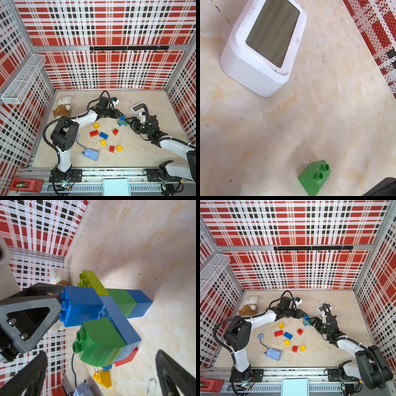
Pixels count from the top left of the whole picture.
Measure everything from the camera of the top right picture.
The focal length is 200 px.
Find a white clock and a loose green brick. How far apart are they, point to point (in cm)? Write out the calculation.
White clock: at (265, 39), depth ≈ 22.8 cm
Loose green brick: at (314, 178), depth ≈ 24.2 cm
Offset across the image ≈ 16.3 cm
Depth offset = 24.2 - 22.8 = 1.4 cm
Straight-line distance = sqrt(offset across the image^2 + depth offset^2) = sqrt(16.3^2 + 1.4^2) = 16.4 cm
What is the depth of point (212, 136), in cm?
20.7
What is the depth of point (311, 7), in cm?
39.2
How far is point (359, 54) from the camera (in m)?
0.47
